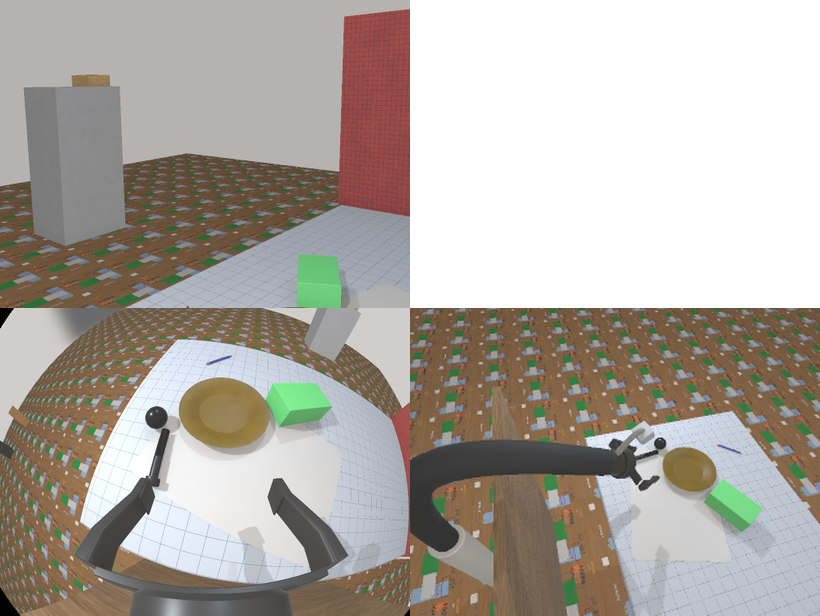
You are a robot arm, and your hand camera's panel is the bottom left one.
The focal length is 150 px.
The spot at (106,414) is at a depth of 1123 millimetres.
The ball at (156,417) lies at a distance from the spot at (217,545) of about 232 millimetres.
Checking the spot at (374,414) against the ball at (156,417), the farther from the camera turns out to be the spot at (374,414).
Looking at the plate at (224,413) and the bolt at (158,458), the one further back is the plate.
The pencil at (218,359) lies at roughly 354 millimetres from the camera.
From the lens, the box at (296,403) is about 236 millimetres away.
